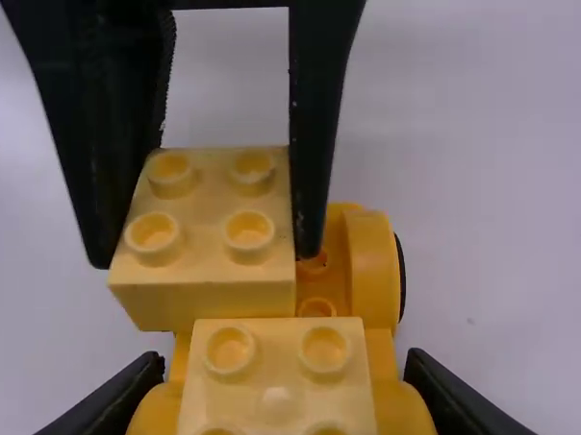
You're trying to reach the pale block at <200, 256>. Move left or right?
Left

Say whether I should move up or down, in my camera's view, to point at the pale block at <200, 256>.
Up

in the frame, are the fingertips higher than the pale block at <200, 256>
No

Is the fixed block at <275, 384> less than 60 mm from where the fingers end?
Yes

